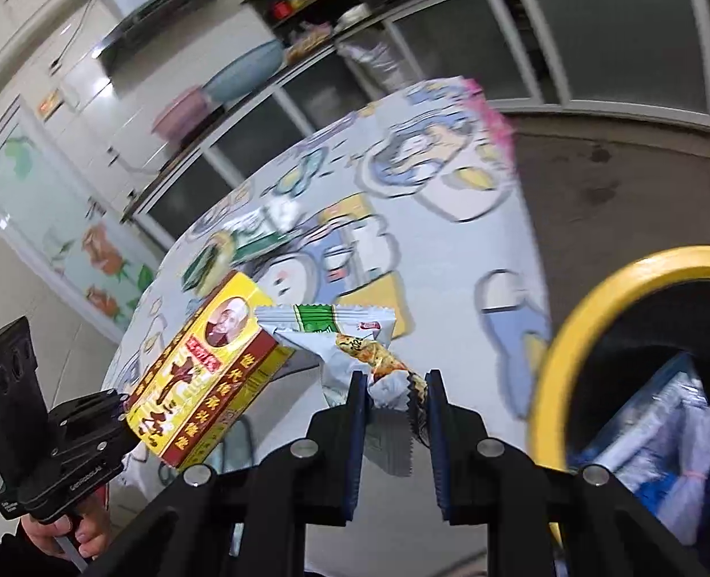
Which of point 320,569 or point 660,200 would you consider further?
point 660,200

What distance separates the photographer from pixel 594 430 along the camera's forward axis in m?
0.26

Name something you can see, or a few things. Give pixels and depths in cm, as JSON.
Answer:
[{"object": "bin", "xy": [583, 320], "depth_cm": 22.3}]

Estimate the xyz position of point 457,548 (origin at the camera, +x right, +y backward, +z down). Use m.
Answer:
(0.050, -0.144, 0.138)

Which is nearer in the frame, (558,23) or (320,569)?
(320,569)

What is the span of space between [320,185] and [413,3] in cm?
115.6

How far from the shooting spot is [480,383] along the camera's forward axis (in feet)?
0.66

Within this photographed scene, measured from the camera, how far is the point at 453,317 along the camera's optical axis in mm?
242

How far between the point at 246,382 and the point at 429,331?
0.424 feet

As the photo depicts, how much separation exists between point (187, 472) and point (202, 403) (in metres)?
0.12

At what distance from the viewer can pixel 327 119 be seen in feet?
5.87

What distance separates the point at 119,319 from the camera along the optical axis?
200.2 cm

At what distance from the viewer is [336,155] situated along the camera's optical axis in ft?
1.99

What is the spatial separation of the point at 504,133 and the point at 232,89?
4.836ft

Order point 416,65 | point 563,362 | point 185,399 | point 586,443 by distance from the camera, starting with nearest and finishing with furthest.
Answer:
point 185,399 < point 563,362 < point 586,443 < point 416,65

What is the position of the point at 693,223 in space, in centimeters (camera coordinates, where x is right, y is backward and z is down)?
(88.8, -59.5, -18.1)

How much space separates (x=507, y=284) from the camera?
26.2cm

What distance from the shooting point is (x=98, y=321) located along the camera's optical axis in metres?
1.91
